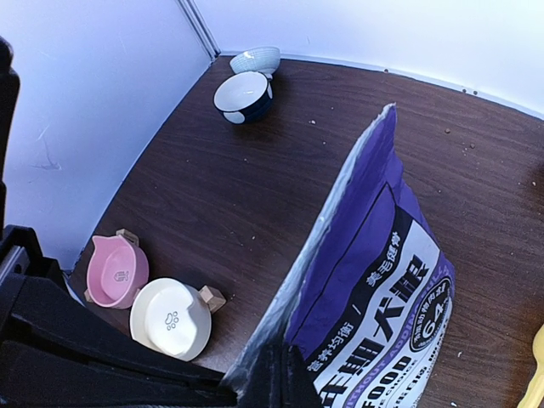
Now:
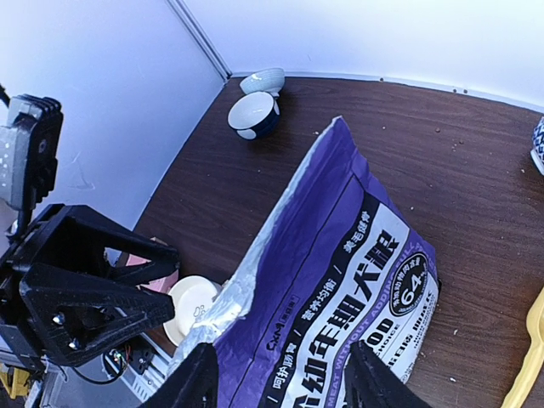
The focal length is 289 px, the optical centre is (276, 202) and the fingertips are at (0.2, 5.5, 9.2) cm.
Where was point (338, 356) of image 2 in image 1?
[347, 403]
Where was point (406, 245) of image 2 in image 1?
[435, 270]
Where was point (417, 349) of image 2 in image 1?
[426, 379]
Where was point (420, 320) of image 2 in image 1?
[435, 350]
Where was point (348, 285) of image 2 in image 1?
[368, 326]
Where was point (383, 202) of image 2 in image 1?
[416, 219]
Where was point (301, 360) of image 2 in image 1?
out of view
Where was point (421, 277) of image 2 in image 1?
[443, 304]
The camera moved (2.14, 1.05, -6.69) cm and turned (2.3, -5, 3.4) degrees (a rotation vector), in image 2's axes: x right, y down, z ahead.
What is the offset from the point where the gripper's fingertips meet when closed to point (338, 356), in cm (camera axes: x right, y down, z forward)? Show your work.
In image 1: (347, 403)
Lens distortion: too large to triangulate
Estimated depth ≈ 19.9 cm
Right of the camera ≈ 4.9 cm
Down from the camera ≈ 12.0 cm
From the fingertips = (right, down, depth) − fingertips = (4.9, 12.0, 19.9) − (0.2, 5.5, 9.2) = (4.7, 6.5, 10.7) cm
Between the fingers? no
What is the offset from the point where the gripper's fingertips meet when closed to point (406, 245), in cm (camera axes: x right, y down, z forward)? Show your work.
In image 1: (435, 270)
Lens distortion: too large to triangulate
Estimated depth ≈ 22.6 cm
Right of the camera ≈ 11.1 cm
Down from the camera ≈ 3.7 cm
From the fingertips = (right, down, depth) − fingertips = (11.1, 3.7, 22.6) − (0.2, 5.5, 9.2) = (10.9, -1.8, 13.4) cm
Between the fingers? no
